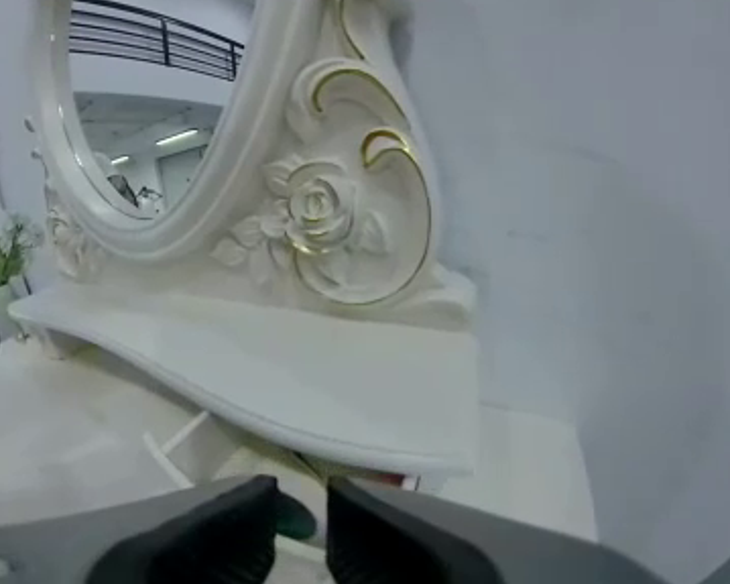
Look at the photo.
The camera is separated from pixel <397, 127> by 20.8 cm.
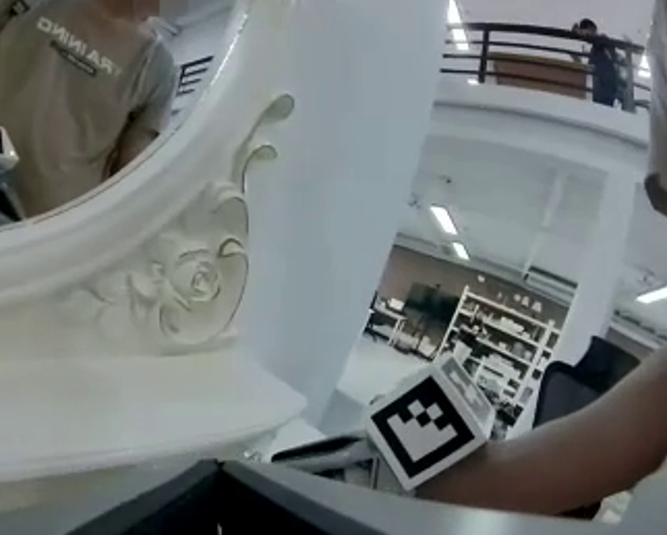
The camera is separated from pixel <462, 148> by 315.3 cm.
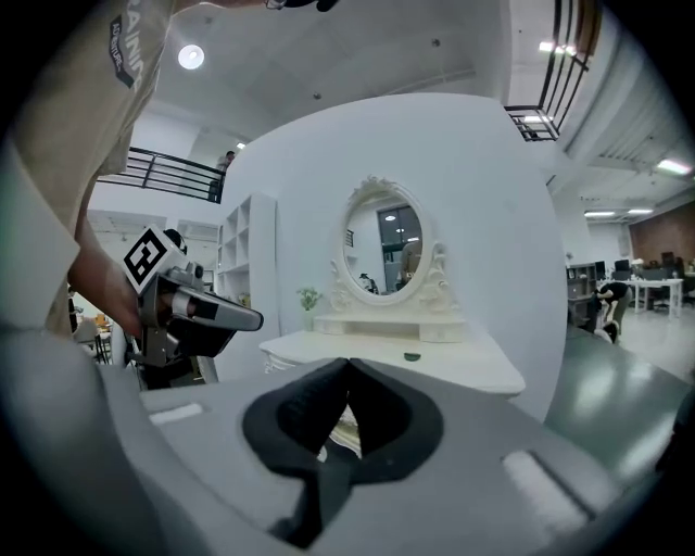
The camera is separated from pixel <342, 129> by 101.8 cm.
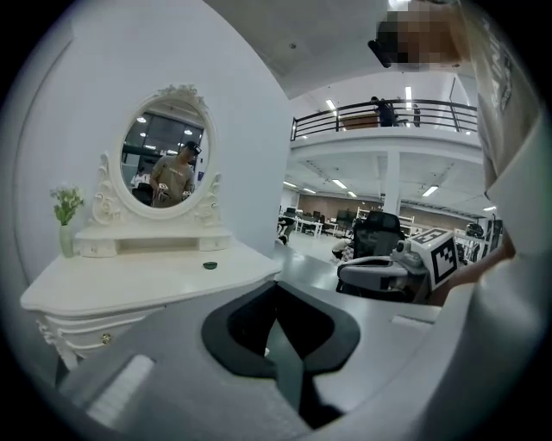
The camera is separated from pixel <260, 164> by 93.9 cm.
